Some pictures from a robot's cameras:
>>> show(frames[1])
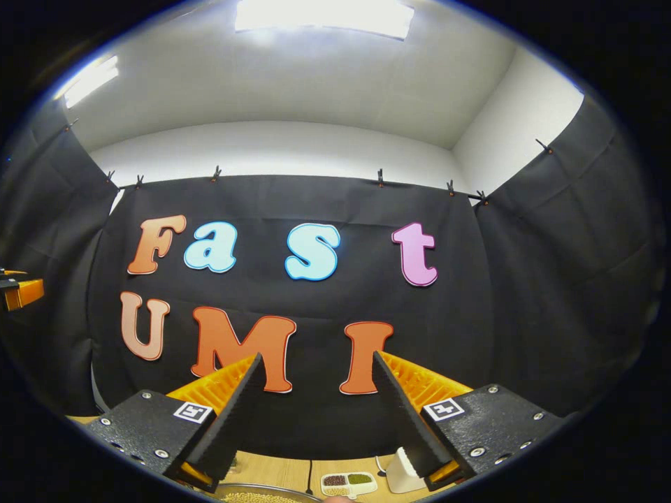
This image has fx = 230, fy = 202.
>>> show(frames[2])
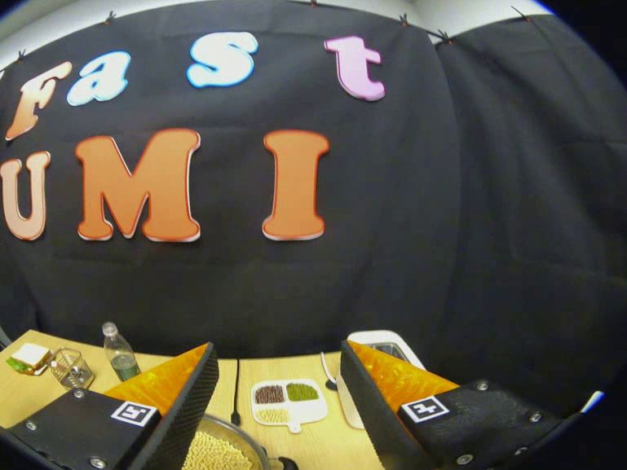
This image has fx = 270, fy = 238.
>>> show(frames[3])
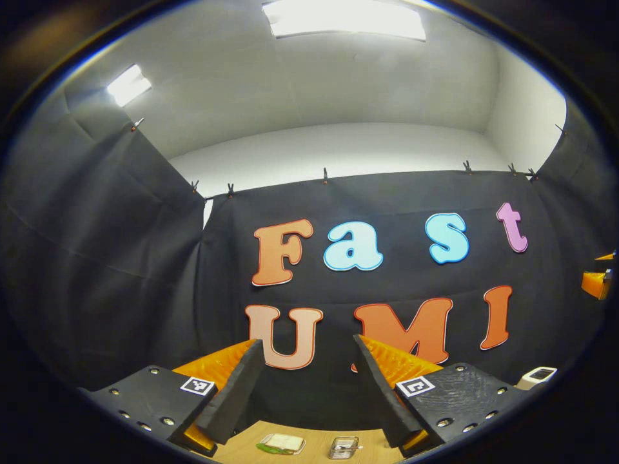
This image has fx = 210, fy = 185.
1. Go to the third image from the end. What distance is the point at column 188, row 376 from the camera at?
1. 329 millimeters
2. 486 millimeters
2
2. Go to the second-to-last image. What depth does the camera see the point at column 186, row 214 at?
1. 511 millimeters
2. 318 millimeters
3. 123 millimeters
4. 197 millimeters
1
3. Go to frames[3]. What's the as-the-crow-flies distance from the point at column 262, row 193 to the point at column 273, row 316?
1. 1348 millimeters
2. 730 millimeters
2
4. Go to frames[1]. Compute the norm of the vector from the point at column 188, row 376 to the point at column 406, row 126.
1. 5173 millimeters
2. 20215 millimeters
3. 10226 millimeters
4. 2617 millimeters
4
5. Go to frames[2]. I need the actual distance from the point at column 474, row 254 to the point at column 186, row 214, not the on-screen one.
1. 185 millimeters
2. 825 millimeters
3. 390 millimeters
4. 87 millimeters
2
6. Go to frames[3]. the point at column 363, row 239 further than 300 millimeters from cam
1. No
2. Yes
2
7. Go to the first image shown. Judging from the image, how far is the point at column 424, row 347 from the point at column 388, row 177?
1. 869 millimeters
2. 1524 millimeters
2
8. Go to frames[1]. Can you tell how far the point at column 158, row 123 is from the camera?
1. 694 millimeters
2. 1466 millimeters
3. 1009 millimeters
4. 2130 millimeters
2
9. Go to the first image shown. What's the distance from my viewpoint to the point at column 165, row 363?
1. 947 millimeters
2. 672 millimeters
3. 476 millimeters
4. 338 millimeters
3
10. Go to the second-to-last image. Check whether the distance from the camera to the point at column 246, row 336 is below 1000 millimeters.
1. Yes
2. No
1
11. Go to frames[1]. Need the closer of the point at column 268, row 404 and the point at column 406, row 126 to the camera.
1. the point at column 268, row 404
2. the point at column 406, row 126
1
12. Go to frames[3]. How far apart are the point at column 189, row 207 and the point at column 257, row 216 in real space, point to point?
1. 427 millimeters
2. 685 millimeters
1
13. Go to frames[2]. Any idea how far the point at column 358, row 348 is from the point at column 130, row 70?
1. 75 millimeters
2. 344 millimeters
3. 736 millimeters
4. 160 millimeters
3
